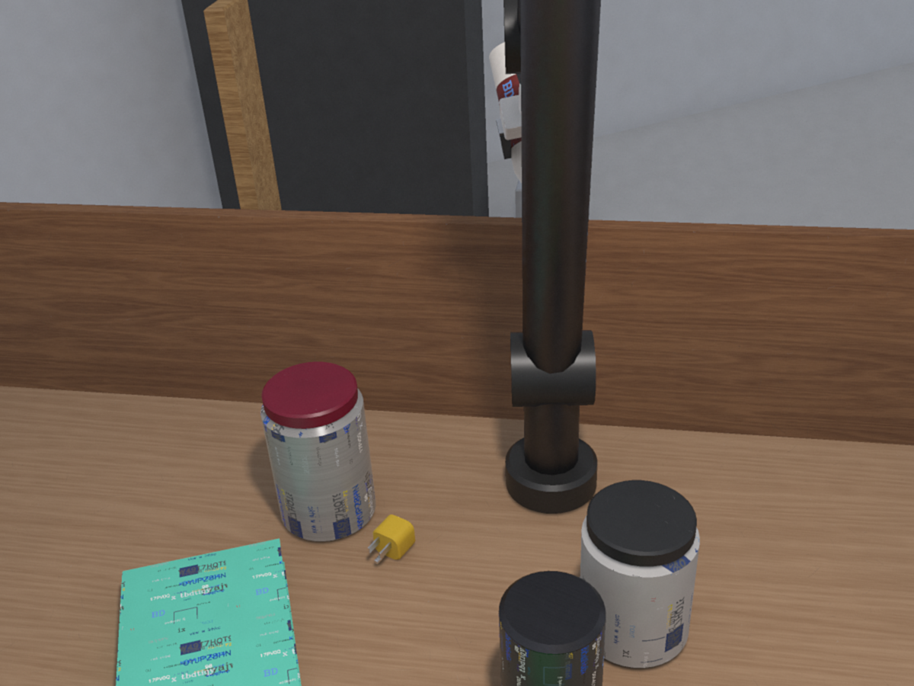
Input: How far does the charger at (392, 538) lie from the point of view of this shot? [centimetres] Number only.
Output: 84.9
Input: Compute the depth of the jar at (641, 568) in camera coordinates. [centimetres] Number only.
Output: 69.6
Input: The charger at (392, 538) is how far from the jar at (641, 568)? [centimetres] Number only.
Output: 24.3
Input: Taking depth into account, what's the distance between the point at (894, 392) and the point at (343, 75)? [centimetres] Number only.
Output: 197.7
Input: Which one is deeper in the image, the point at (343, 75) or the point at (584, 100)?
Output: point at (343, 75)
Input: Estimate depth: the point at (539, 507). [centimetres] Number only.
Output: 89.7
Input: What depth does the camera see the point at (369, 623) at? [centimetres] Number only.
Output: 80.6
